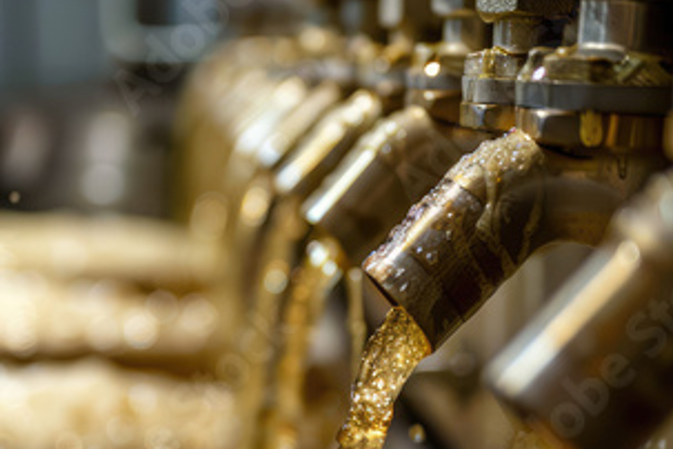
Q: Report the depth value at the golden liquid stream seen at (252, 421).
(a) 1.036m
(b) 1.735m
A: (a) 1.036m
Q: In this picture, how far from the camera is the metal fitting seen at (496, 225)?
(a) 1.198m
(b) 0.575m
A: (b) 0.575m
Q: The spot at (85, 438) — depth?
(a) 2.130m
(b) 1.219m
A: (b) 1.219m
